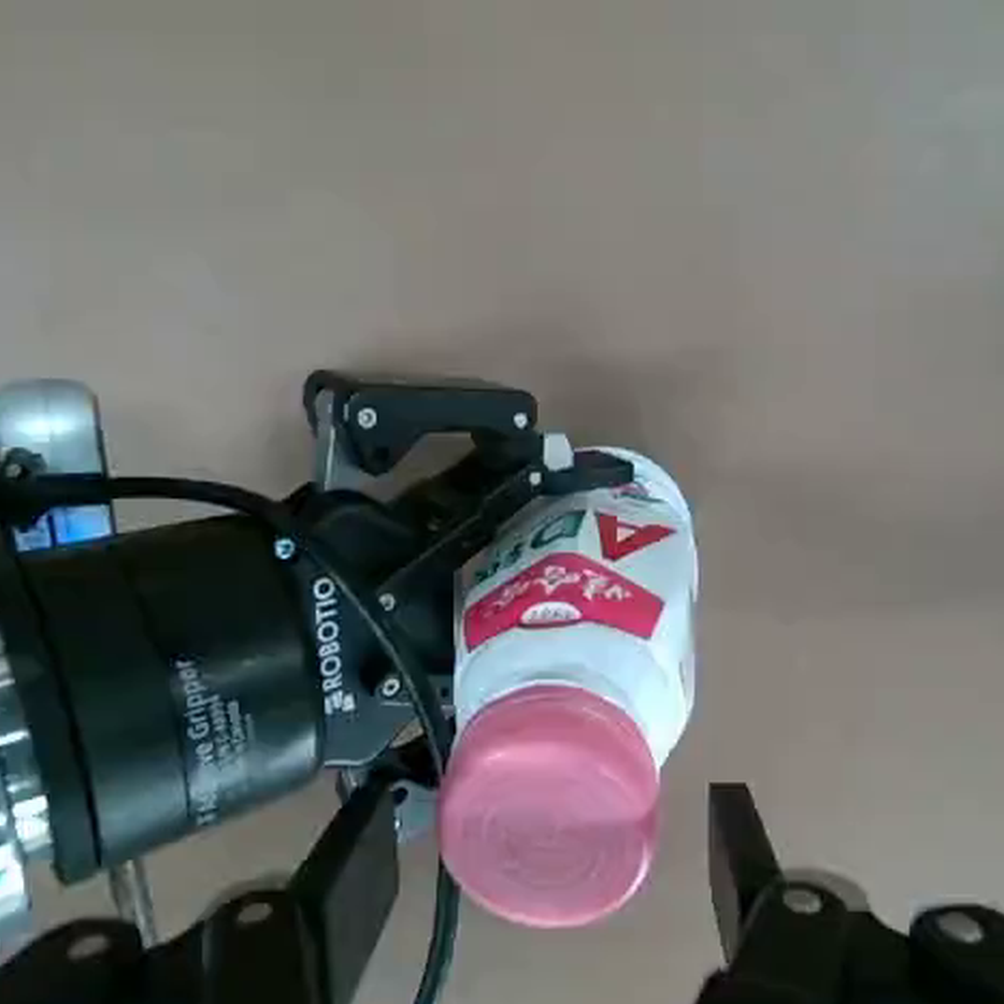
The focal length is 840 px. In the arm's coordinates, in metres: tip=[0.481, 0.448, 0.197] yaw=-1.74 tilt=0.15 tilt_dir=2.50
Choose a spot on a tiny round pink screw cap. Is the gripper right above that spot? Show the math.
Tiny round pink screw cap: pixel (551, 830)
Where the gripper would land: (557, 811)
Offset right in the picture ≈ 0.000 m
Offset up in the picture ≈ 0.003 m
Picture right, in the arm's axes = (cos(yaw), sin(yaw)) = (cos(-1.74), sin(-1.74)) = (-0.168, -0.986)
Picture up, in the arm's axes = (-sin(yaw), cos(yaw)) = (0.986, -0.168)
Move = offset right · picture right + offset up · picture up = 0.000 · (-0.168, -0.986) + 0.003 · (0.986, -0.168) = (0.003, -0.001) m
New position = tip + move = (0.481, 0.448) + (0.003, -0.001) = (0.484, 0.447) m
Distance to move = √(0.003² + (-0.001)²) = 0.003 m
Lined up (within 0.02 m)? 0.003 < 0.02, so yes
